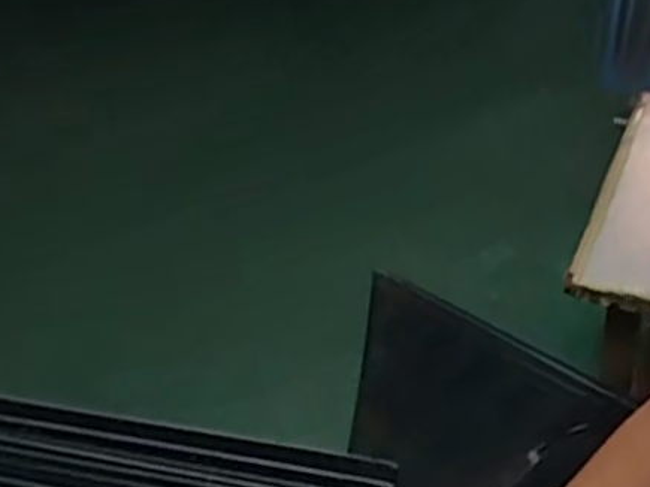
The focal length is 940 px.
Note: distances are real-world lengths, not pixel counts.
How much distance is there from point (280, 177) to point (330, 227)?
0.180m

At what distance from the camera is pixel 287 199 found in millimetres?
1059

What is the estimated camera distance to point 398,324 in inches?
33.29

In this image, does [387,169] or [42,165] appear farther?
[387,169]

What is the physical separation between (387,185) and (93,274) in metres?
0.404

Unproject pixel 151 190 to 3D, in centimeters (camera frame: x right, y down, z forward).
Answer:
(-16.8, -5.2, 91.5)

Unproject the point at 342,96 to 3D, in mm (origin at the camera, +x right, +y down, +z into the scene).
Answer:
(19, -158, 1007)

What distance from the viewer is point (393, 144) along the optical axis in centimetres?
117.9

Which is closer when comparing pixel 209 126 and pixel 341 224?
pixel 209 126

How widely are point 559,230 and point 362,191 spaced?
54.9 cm

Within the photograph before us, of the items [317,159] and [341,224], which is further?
[341,224]

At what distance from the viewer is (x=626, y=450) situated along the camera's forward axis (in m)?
0.435

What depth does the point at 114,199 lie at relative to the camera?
912 mm

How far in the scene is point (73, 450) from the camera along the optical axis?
768 millimetres

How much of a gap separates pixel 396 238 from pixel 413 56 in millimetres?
309

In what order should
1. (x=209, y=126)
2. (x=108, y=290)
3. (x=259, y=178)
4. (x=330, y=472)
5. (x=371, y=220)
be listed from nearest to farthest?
1. (x=330, y=472)
2. (x=209, y=126)
3. (x=259, y=178)
4. (x=108, y=290)
5. (x=371, y=220)

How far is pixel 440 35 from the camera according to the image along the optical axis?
1217mm

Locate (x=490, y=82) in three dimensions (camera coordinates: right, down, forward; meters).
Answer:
(0.254, -0.246, 1.430)

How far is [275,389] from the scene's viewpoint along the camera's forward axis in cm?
140.5

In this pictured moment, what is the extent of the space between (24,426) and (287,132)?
375mm

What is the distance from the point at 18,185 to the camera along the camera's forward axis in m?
0.802

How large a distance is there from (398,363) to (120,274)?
38.0cm

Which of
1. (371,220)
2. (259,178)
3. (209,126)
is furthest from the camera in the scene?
(371,220)
